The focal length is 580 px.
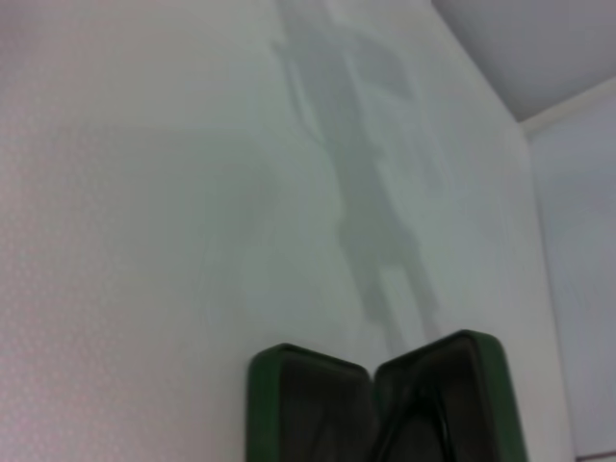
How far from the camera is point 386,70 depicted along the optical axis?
0.415 metres

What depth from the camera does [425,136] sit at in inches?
16.97

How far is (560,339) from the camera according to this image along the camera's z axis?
0.484 m

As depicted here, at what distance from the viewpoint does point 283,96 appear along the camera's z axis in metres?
0.305

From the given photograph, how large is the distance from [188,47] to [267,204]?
3.06 inches

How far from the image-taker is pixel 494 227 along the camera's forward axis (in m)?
0.470

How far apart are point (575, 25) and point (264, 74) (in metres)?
0.405

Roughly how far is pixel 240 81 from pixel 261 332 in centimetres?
12.3

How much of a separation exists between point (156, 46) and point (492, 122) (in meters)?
0.398

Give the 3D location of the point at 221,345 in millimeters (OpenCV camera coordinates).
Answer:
(-35, 42, 220)

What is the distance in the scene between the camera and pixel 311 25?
13.90 inches

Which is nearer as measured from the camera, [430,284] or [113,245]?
[113,245]

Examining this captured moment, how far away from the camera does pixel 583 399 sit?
45.0 centimetres

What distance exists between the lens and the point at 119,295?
19.4 cm

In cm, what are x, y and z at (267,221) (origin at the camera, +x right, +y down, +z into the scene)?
(-2.1, -0.5, 26.2)

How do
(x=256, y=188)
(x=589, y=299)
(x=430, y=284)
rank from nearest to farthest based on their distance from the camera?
(x=256, y=188) → (x=430, y=284) → (x=589, y=299)

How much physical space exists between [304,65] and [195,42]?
0.082 metres

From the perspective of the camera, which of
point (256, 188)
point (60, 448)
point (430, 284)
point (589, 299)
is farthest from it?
point (589, 299)

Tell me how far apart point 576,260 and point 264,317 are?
36.6 cm

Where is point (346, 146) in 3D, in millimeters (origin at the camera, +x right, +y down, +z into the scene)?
(18, -50, 337)

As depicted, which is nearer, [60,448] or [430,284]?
[60,448]

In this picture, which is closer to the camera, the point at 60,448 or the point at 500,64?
the point at 60,448

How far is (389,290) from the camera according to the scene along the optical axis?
1.050 ft
